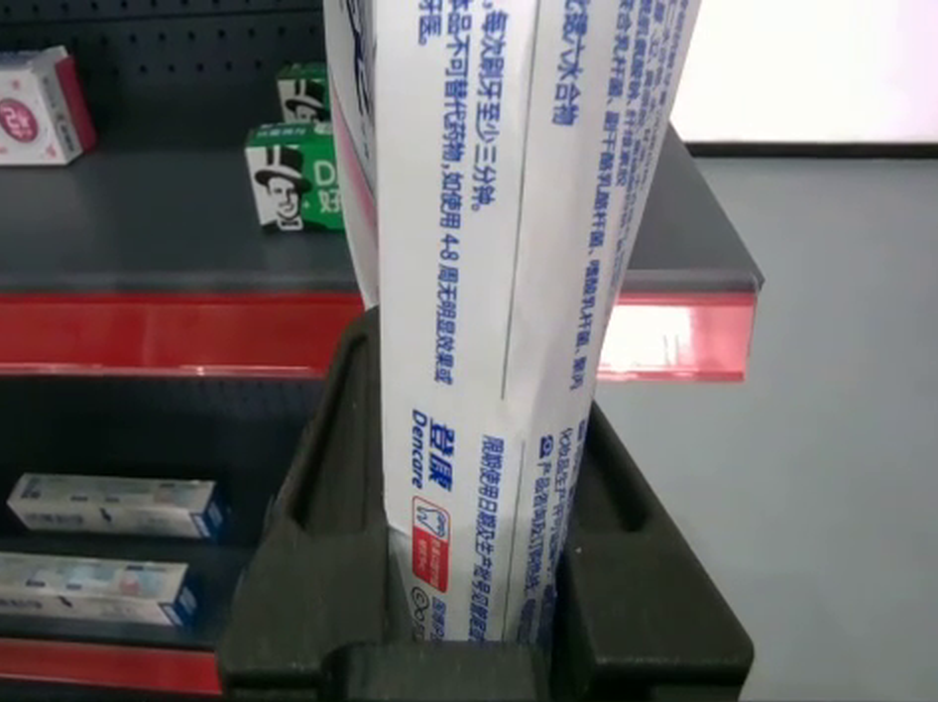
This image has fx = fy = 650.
**What gripper opening do I need for the long white toothpaste box at (90, 504)?**
Roughly 5.8 centimeters.

**How long is it, the long white toothpaste box at (90, 504)?**
Around 23.2 centimeters long.

